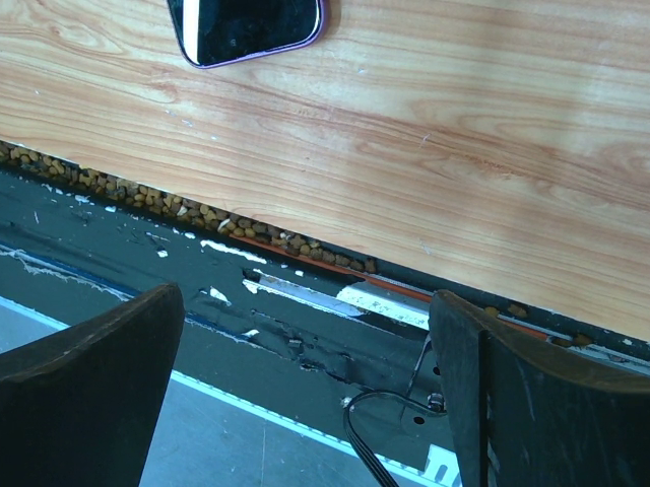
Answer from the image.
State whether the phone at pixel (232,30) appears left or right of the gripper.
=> Left.
